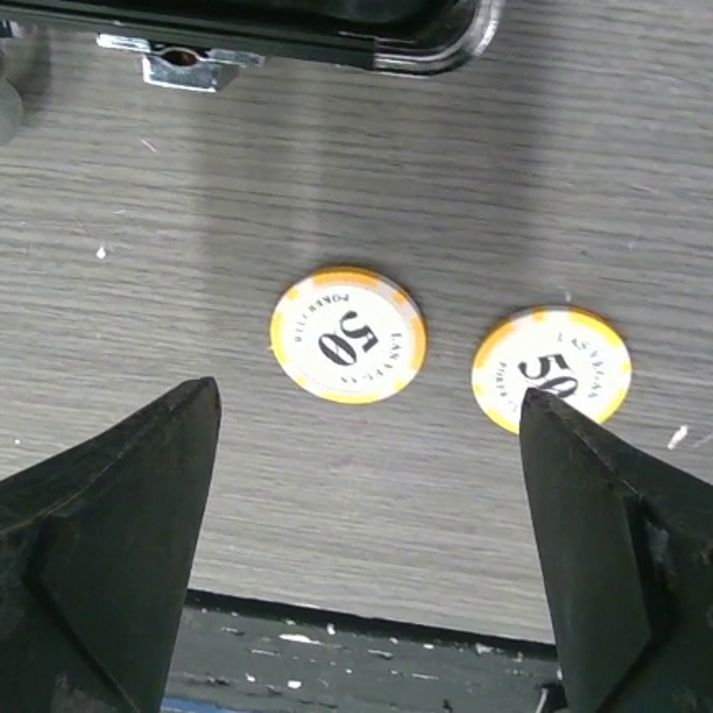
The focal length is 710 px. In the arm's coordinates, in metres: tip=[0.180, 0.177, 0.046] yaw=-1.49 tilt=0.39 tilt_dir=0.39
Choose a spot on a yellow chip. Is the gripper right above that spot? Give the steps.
Yellow chip: at (347, 335)
Spot straight below the gripper: (384, 321)
Offset right in the image: about -0.009 m
Offset up in the image: about -0.004 m
Image right, in the arm's axes = (cos(yaw), sin(yaw)) = (cos(-1.49), sin(-1.49)) = (0.081, -0.997)
Image up, in the arm's axes = (-sin(yaw), cos(yaw)) = (0.997, 0.081)
Move = offset right * image right + offset up * image up = -0.009 * (0.081, -0.997) + (-0.004) * (0.997, 0.081) = (-0.005, 0.009) m
New position = tip + move = (0.180, 0.177) + (-0.005, 0.009) = (0.175, 0.186) m
Distance to move = sqrt((-0.005)^2 + 0.009^2) = 0.010 m
Lined up (within 0.02 m)? 0.010 < 0.02, so yes
